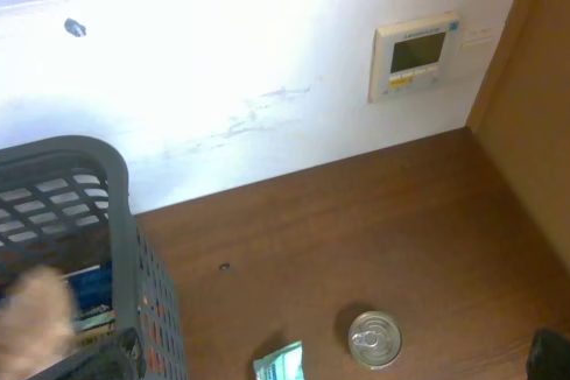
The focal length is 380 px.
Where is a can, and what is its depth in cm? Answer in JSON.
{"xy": [377, 342], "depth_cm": 52.2}
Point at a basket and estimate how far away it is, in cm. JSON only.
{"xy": [50, 216], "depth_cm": 43.0}
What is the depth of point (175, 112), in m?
0.507
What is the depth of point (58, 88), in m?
0.424
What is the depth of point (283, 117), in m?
0.582
